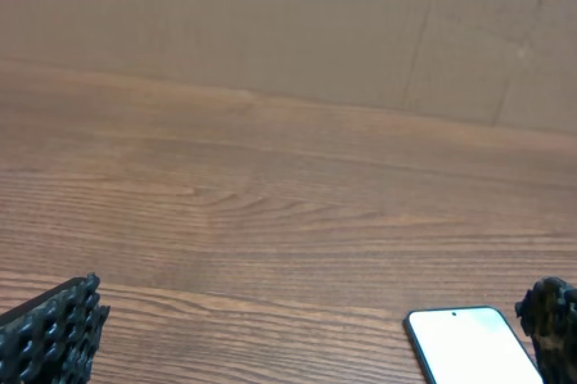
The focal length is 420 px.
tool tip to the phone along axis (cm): 12.5
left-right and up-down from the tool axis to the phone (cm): right by 11.6 and down by 17.3
